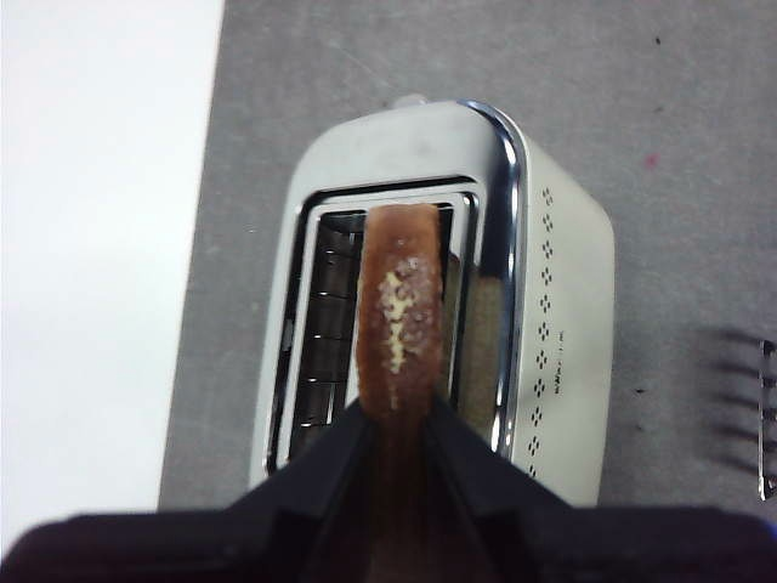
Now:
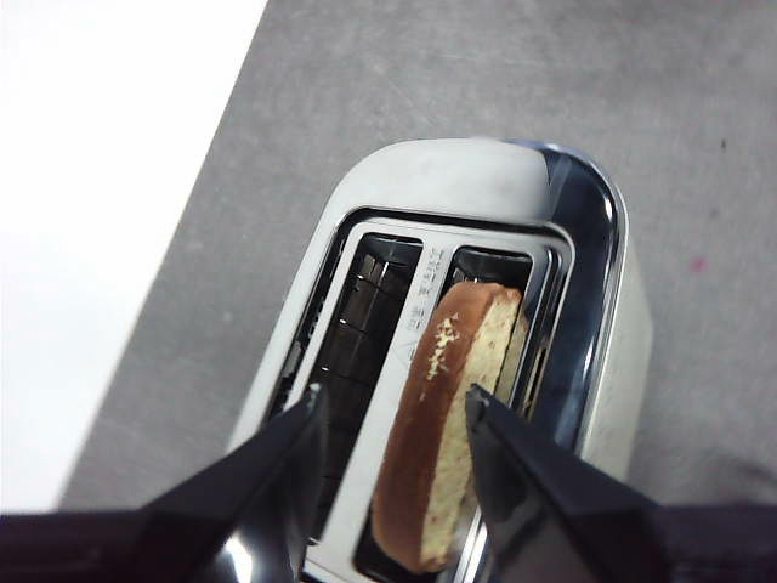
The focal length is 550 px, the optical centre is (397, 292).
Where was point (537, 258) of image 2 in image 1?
[456, 204]
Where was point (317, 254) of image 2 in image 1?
[287, 242]
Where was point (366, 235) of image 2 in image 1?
[323, 216]
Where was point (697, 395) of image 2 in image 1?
[667, 284]
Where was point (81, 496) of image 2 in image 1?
[174, 485]
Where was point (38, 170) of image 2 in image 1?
[60, 218]
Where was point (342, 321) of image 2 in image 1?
[323, 293]
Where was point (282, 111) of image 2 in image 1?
[258, 106]
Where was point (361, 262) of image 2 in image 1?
[328, 239]
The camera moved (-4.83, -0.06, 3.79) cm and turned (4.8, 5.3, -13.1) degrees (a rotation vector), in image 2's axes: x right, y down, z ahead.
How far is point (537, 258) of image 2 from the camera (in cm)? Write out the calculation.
Match in image 1: (456, 204)
Lens distortion: small
Corrected for the turn = (456, 204) rotated by (-4.8, -5.3, 13.1) degrees = (418, 260)
Shift in x = 418 - 537 = -119 px
Pixels from centre = 418 - 397 = 21 px
Depth = (focal length * move right - pixels from centre * move ahead) / shift = (550 * (-4.83) - 21 * 3.79) / (-119) = (-2656.5 - 79.59) / (-119) = -2736.09 / (-119) = 23.0 cm
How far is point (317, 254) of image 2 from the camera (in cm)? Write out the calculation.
Match in image 1: (287, 242)
Lens distortion: small
Corrected for the turn = (287, 242) rotated by (-4.8, -5.3, 13.1) degrees = (243, 257)
Shift in x = 243 - 317 = -74 px
Pixels from centre = 243 - 397 = -154 px
Depth = (focal length * move right - pixels from centre * move ahead) / shift = (550 * (-4.83) - (-154) * 3.79) / (-74) = (-2656.5 - (-583.66)) / (-74) = -2072.84 / (-74) = 28.0 cm
